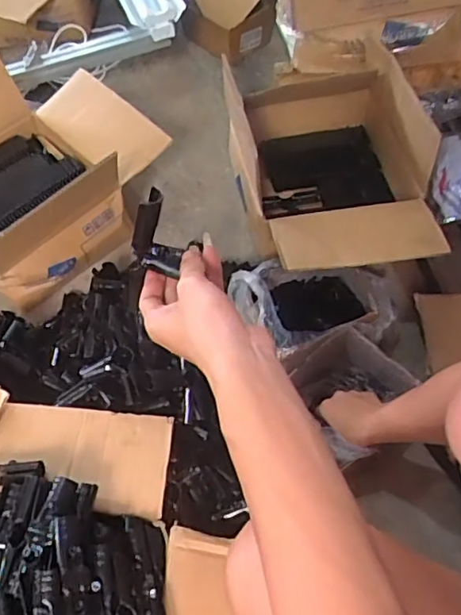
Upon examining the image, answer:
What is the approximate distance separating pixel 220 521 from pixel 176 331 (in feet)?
1.456

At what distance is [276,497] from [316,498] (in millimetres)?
27

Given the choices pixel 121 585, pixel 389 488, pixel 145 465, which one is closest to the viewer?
pixel 121 585

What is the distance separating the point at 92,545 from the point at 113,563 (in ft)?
0.102

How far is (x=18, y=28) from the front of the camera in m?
1.365

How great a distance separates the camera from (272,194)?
1135 millimetres

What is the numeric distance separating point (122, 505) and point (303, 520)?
40.8cm

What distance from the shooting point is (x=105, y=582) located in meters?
0.627

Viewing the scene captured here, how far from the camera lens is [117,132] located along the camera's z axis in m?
1.138

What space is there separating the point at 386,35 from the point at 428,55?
3.93 inches

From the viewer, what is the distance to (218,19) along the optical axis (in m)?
1.300

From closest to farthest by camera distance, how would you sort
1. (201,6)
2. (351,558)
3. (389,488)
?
1. (351,558)
2. (389,488)
3. (201,6)

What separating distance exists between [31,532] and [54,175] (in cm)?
68.9

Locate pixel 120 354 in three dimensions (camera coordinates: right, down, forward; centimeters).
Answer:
(-15.9, 6.7, 80.7)

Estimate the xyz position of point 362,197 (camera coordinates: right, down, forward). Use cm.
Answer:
(25.3, -21.1, 108.6)

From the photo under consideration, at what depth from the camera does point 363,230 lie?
888 millimetres

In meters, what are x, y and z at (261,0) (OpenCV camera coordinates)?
(0.072, -0.716, 1.291)

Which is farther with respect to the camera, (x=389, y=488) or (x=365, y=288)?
(x=365, y=288)

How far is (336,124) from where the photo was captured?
119.3 centimetres

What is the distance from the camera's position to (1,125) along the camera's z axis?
3.596 feet

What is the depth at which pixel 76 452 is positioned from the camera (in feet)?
2.513

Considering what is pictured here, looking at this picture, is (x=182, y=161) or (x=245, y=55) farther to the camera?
(x=245, y=55)

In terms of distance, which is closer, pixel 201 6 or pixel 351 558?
pixel 351 558
